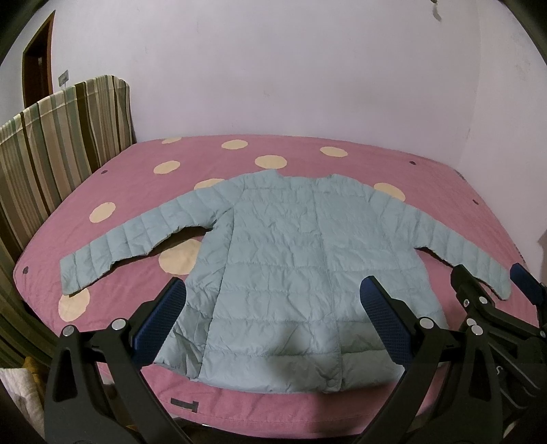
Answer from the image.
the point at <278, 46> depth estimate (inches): 27
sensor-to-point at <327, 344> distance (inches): 10
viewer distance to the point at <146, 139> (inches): 42
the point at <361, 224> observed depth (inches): 18
